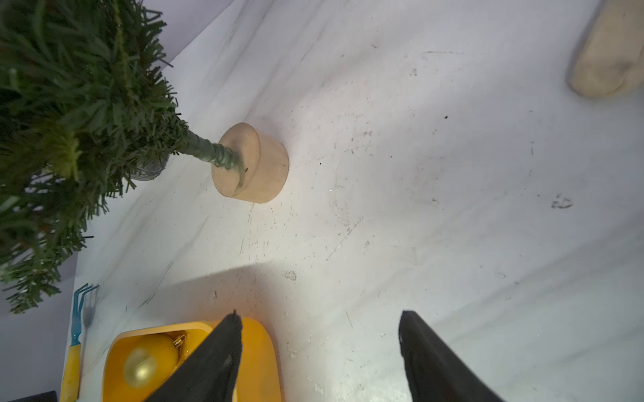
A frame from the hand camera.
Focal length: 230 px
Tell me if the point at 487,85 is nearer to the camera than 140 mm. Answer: No
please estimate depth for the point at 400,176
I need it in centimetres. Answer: 20.1 cm
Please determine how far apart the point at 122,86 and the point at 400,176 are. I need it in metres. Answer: 0.196 m
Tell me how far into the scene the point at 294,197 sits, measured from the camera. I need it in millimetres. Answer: 257 mm
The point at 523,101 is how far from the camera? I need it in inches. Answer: 6.5 in
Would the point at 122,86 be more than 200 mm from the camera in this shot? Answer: No
